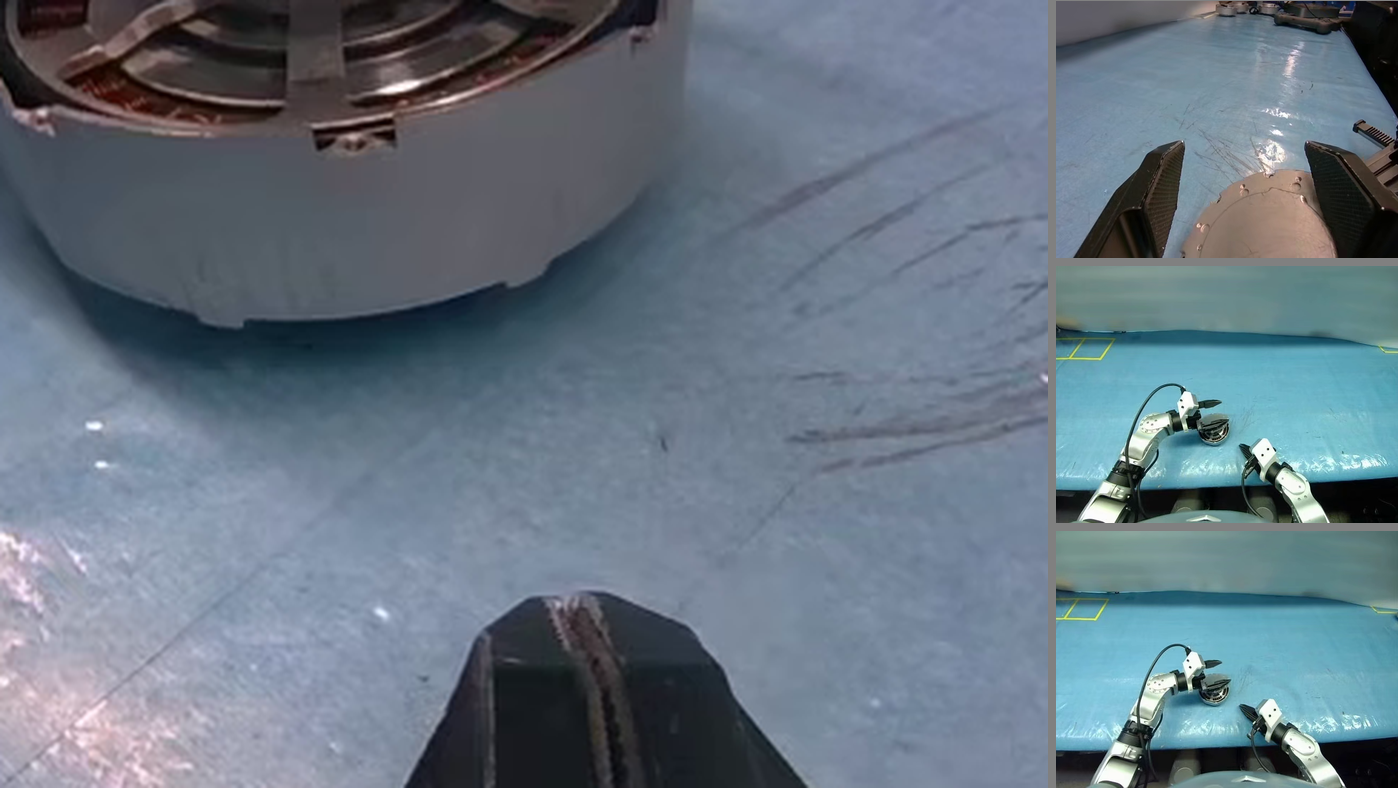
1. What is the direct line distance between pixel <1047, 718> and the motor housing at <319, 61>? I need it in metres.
0.107 metres.
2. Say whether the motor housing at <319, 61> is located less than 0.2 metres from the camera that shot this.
Yes.
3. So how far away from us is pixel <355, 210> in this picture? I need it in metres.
0.127 metres.
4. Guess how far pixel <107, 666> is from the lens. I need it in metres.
0.111 metres.
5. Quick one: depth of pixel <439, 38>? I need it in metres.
0.140 metres.
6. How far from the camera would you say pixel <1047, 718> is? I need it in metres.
0.106 metres.
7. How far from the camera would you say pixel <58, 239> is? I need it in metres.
0.140 metres.
